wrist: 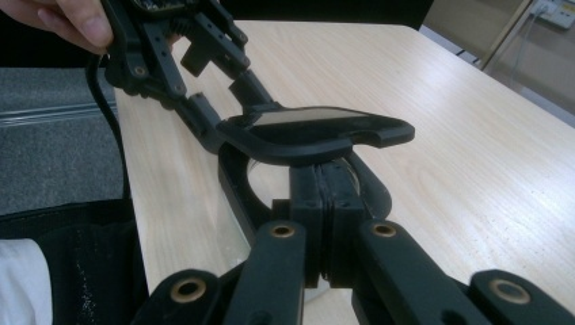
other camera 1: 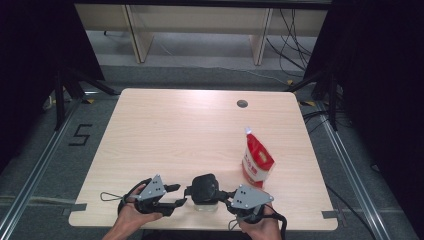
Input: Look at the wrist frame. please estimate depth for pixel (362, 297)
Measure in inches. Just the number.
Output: 2.8
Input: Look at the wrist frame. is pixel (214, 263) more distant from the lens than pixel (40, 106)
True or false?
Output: False
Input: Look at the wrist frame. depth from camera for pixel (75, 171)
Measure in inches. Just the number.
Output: 35.3
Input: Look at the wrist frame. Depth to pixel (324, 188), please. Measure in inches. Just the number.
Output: 3.4
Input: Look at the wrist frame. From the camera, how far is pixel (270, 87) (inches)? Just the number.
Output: 13.8
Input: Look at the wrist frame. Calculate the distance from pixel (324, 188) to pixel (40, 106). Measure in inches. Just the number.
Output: 50.9
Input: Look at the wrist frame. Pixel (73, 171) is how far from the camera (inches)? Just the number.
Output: 35.2
